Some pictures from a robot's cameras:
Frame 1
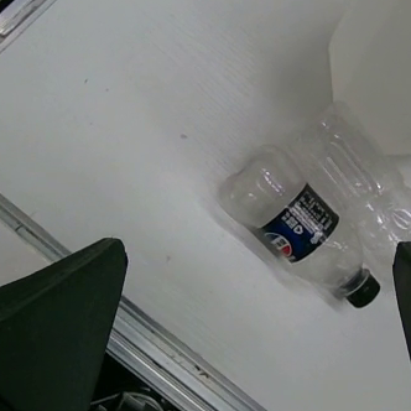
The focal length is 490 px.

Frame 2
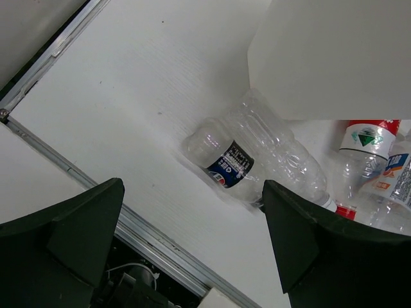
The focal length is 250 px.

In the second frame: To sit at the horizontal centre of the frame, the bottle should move left.
